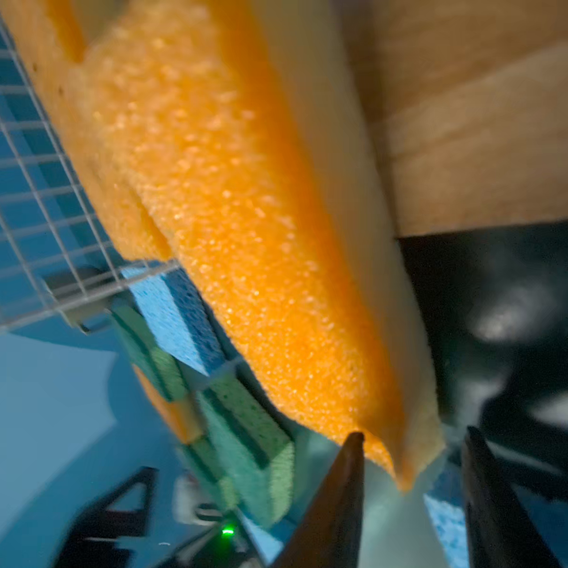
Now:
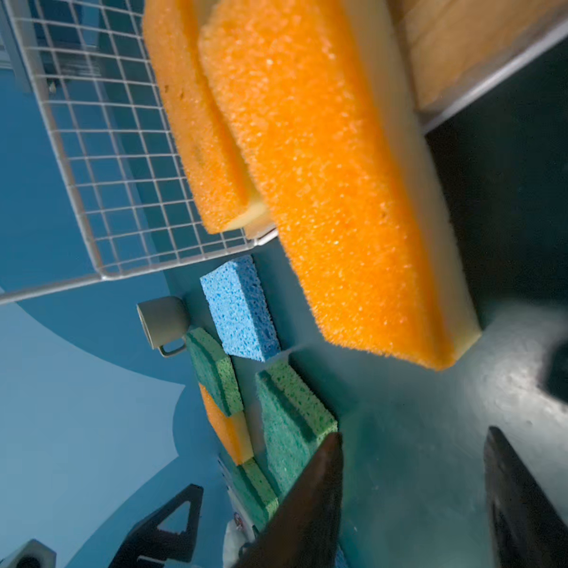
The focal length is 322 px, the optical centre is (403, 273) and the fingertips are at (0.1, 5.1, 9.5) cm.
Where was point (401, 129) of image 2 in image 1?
[377, 269]
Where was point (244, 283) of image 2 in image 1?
[177, 294]
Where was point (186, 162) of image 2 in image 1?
[79, 170]
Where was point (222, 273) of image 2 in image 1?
[148, 277]
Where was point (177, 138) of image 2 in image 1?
[62, 138]
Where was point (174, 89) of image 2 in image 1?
[47, 75]
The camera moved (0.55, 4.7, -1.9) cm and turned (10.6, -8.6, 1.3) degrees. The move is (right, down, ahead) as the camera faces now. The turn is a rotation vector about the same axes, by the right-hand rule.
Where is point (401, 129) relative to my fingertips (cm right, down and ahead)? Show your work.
Same point in image 1: (377, 269)
Lens distortion: small
Without the rotation = (377, 269) rotated by (-10.6, 8.6, -1.3) degrees = (426, 329)
Disparity in y = 329 − 129 = 200 px
Pixels from centre = 329 − 273 = 56 px
Depth = (focal length × move down − pixels from centre × move ahead) ÷ disparity = (322 × 4.7 − 56 × (-1.9)) ÷ 200 = (1513.4 − (-106.4)) ÷ 200 = 1619.8 ÷ 200 = 8.1 cm
Right of the camera ≈ 0.0 cm
Down from the camera ≈ -3.4 cm
Offset = (right, down, depth) − fingertips = (0.0, -3.4, 8.1) − (0.1, 5.1, 9.5) = (-0.1, -8.5, -1.4) cm
Between the fingers? no
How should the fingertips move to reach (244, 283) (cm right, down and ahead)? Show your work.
Same point in image 1: (177, 294)
Lens distortion: small
Without the rotation = (177, 294) rotated by (-10.6, 8.6, -1.3) degrees = (239, 355)
Disparity in y = 355 − 283 = 72 px
Pixels from centre = 355 − 273 = 82 px
Depth = (focal length × move down − pixels from centre × move ahead) ÷ disparity = (322 × 4.7 − 82 × (-1.9)) ÷ 72 = (1513.4 − (-155.8)) ÷ 72 = 1669.2 ÷ 72 = 23.2 cm
Right of the camera = (x − centre x) × depth ÷ focal length = (244 − 403) × 23.2 ÷ 322 = -11.5 cm
Down from the camera = (y − centre y) × depth ÷ focal length = (283 − 273) × 23.2 ÷ 322 = 0.7 cm
Offset = (right, down, depth) − fingertips = (-11.5, 0.7, 23.2) − (0.1, 5.1, 9.5) = (-11.6, -4.4, 13.7) cm
Between the fingers? no
